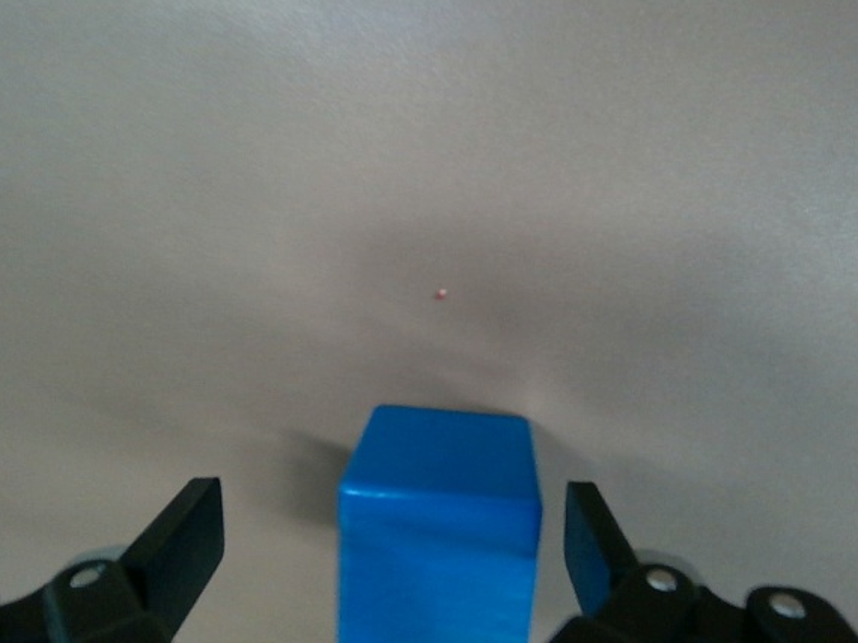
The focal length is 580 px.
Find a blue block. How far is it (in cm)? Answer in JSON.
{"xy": [440, 500], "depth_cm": 14.2}
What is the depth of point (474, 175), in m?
0.170
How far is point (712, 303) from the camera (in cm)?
17.4
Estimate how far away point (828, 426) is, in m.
0.180
